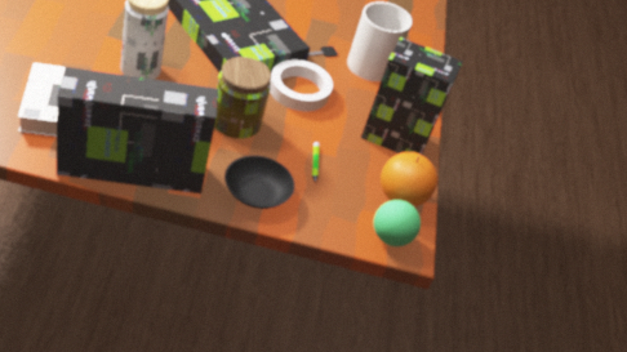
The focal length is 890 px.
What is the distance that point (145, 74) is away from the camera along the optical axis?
1417mm

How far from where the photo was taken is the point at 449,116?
2.90 metres

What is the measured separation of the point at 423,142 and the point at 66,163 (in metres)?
0.55

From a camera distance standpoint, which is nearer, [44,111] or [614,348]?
[44,111]

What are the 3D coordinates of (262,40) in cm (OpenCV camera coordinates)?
(-8.7, -23.1, 152.0)

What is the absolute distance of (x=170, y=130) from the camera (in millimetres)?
1199

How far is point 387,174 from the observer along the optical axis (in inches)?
52.33

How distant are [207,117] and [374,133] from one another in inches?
13.76

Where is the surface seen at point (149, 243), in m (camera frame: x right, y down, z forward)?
(-0.423, 0.173, 2.258)

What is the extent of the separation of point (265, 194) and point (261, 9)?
0.42 meters

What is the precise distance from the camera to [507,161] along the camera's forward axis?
2.80 m

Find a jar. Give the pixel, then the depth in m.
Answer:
[241,97], 1.325 m

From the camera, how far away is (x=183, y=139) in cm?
121.1

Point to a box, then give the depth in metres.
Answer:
(410, 97), 1.372 metres

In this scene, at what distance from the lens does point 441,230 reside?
2530 mm

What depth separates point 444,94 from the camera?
1349 mm

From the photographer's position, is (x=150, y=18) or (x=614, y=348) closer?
(x=150, y=18)

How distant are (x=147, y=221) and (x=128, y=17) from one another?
1.03 m

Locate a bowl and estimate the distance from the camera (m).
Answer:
(259, 182), 1.328 m
